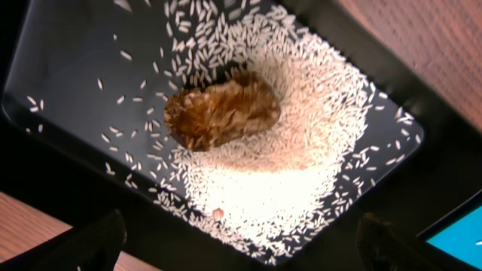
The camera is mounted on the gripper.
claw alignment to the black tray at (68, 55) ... 10.6 cm to the left, 5.1 cm up
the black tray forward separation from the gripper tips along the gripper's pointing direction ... 8.4 cm
